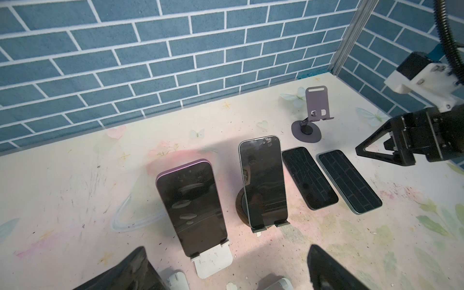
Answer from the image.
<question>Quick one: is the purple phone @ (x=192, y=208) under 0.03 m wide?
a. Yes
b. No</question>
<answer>b</answer>
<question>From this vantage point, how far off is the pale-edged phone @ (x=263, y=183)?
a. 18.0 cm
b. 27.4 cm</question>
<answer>b</answer>
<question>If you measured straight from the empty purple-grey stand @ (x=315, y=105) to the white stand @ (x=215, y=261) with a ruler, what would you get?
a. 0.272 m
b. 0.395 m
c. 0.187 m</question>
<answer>b</answer>
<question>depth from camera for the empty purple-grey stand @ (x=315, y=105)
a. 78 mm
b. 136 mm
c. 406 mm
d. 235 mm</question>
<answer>c</answer>
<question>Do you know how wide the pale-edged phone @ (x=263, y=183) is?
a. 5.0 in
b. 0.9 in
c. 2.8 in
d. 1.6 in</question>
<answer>c</answer>
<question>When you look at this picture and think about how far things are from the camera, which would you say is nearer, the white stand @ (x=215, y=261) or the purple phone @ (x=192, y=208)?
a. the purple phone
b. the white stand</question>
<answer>a</answer>
